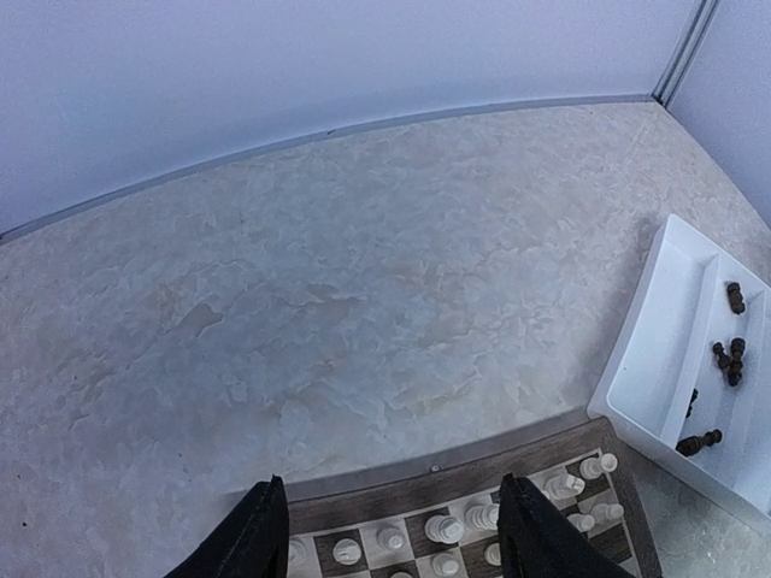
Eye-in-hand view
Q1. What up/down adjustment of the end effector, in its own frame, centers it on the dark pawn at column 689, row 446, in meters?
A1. Down: 0.16 m

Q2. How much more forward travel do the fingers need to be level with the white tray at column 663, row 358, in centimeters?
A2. 22 cm

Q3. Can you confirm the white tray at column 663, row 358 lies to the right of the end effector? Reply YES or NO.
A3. YES

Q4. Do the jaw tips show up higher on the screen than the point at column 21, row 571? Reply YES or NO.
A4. YES

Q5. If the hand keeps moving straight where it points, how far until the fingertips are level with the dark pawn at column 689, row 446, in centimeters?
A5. 14 cm

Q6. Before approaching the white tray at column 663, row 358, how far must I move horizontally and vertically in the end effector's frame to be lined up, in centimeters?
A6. Right: 27 cm and down: 13 cm

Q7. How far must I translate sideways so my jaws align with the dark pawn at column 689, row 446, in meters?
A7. Right: 0.26 m

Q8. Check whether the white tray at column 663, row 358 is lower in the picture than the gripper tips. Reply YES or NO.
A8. NO

